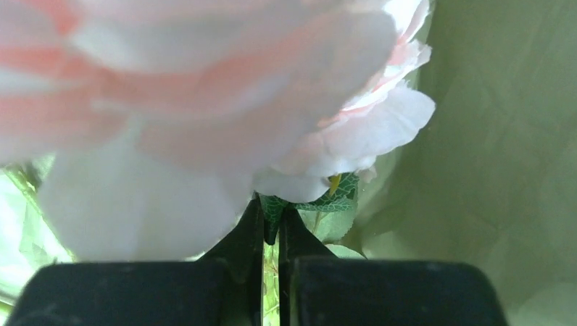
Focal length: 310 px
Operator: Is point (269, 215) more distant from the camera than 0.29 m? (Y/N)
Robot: N
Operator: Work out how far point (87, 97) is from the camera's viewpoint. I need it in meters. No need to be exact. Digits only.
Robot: 0.10
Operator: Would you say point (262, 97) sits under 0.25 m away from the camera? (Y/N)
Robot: Y
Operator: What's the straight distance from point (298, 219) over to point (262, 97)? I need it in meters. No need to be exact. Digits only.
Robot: 0.05
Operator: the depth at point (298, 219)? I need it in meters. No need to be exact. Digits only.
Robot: 0.12
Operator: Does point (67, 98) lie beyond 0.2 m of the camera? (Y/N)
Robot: N
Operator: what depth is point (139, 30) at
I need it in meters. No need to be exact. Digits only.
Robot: 0.09
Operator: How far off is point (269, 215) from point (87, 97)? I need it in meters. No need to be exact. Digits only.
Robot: 0.07
